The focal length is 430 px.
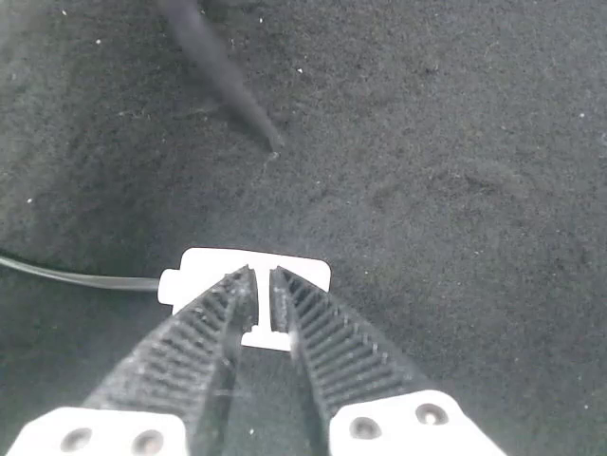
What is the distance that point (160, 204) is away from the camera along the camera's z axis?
16.0cm

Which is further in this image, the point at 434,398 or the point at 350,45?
the point at 350,45

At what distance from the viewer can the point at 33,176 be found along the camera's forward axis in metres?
0.16

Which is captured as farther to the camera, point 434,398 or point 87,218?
point 87,218

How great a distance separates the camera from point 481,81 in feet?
0.59

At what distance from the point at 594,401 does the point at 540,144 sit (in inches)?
3.95

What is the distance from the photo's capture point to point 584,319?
165 millimetres

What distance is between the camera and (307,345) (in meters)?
0.10

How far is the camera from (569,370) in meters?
0.16

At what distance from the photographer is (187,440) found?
72 mm

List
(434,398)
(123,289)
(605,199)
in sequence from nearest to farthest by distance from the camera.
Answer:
1. (434,398)
2. (123,289)
3. (605,199)

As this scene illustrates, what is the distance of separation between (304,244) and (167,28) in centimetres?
10.2

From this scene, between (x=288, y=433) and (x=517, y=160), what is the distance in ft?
0.45

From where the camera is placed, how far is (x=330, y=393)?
84 millimetres

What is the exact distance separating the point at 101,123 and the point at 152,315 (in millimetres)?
75

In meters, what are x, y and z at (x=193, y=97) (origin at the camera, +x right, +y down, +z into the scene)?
(-0.041, -0.049, 0.169)

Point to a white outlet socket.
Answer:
[308,271]

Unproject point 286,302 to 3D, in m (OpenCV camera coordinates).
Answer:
(-0.003, 0.021, 0.113)
